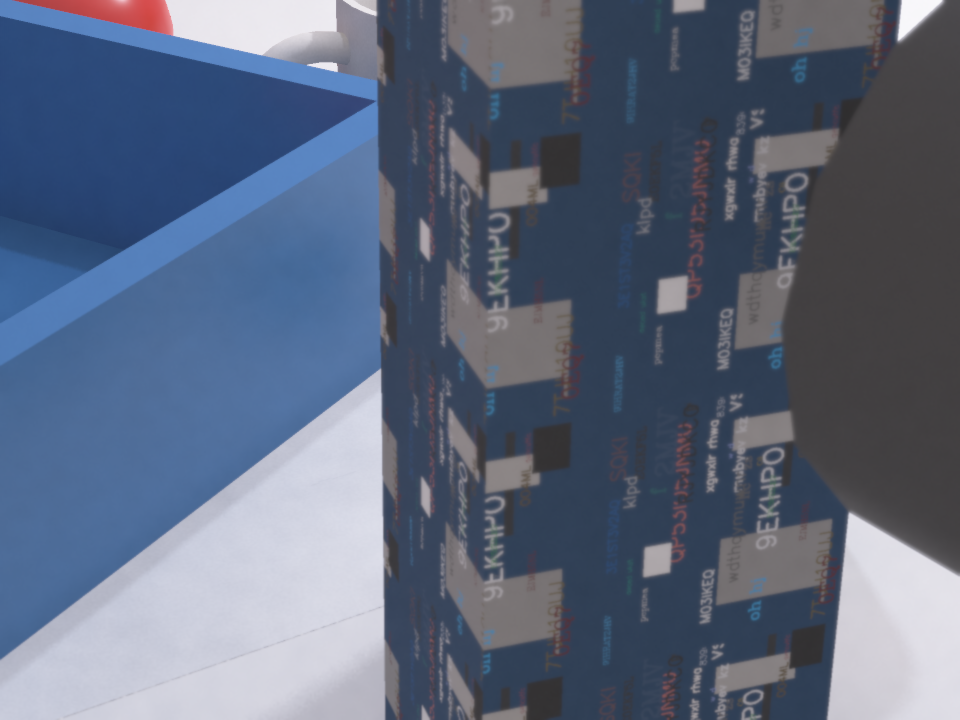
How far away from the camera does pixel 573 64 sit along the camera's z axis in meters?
0.372

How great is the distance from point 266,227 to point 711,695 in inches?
7.94

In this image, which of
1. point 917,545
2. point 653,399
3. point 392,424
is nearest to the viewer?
point 917,545

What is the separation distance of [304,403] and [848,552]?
0.158 meters

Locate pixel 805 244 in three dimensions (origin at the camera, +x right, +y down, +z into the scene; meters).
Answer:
(0.045, -0.016, 0.306)

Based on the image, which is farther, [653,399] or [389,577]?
[389,577]

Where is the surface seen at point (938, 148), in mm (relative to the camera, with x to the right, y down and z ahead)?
(60, -28, 293)

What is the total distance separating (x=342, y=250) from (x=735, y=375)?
23.2 centimetres

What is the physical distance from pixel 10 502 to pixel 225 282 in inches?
3.53

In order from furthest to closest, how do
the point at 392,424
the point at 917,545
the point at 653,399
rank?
the point at 392,424 > the point at 653,399 > the point at 917,545

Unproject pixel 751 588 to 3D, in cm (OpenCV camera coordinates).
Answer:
(5.4, 4.5, 43.8)

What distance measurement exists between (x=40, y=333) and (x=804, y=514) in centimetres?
18.9

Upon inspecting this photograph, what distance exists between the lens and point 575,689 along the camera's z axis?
1.426 feet

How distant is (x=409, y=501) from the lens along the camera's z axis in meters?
0.459

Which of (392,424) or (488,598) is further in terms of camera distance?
(392,424)

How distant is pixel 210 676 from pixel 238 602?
3.1 centimetres

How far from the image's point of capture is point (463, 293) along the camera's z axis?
1.315ft

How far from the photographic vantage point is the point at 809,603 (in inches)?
17.51

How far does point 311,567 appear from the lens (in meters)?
0.567

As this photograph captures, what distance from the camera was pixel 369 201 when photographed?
63.2cm

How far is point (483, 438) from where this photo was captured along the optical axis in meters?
0.402

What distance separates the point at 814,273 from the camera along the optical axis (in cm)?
30.5

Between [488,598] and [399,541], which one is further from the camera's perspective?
[399,541]
